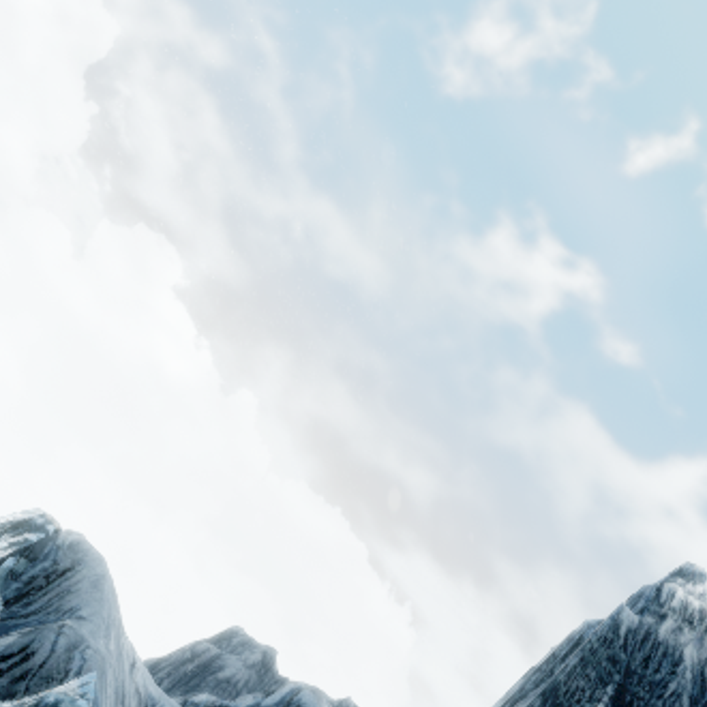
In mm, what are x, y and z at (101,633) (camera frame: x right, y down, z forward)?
(-2444, 2768, 8619)

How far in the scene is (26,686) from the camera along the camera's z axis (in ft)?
22.9

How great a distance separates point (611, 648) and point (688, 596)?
4.57 metres

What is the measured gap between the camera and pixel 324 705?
1947 cm

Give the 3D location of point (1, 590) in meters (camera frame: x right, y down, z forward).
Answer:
(-3.42, 2.25, 8.56)

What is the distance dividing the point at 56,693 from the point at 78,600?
7.97ft

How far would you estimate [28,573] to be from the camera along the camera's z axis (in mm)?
8920

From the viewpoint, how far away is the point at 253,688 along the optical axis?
42.9m

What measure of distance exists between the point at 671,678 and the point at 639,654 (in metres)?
1.10

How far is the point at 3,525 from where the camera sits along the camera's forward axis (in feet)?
32.0

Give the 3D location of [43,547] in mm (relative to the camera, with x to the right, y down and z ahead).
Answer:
(-3278, 1997, 9169)

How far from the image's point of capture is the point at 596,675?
69.8 feet

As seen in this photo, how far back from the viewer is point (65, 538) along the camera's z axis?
9573 mm

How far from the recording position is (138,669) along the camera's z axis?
10785 millimetres

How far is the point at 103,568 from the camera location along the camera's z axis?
31.5 ft
